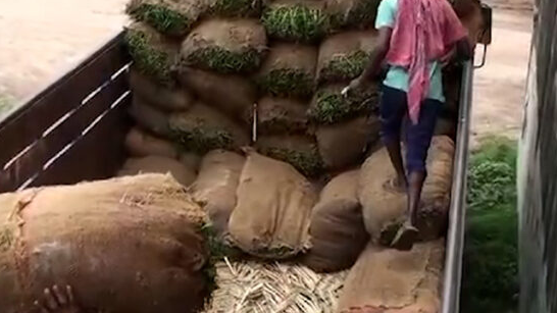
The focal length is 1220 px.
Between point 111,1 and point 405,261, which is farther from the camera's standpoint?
point 111,1

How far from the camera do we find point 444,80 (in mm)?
5969

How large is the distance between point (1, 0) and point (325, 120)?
7.98 meters

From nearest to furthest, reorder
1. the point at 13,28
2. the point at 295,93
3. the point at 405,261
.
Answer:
the point at 405,261 < the point at 295,93 < the point at 13,28

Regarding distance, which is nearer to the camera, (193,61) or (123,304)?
(123,304)

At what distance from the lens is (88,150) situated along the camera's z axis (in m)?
5.98

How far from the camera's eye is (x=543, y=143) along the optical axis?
6301mm

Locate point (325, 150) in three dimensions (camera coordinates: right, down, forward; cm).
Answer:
(23, -3, 608)

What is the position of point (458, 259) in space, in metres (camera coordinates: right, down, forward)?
(0.57, 0.32, 3.92)

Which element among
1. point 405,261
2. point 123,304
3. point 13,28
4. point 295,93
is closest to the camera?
point 123,304

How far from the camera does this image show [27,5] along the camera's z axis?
13036mm

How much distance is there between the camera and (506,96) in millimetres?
10611

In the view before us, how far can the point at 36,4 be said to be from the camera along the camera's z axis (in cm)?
1310

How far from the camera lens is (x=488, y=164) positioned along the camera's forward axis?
8.61m

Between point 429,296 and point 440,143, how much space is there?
1025 mm

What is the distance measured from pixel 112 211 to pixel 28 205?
0.22 meters

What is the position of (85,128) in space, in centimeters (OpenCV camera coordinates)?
(-95, -13, 596)

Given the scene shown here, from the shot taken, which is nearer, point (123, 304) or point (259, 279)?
point (123, 304)

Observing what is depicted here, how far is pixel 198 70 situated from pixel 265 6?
464 millimetres

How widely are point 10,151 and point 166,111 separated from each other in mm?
1366

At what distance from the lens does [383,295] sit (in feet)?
16.4

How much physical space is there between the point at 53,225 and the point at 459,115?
3123mm

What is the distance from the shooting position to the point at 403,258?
5.18 metres
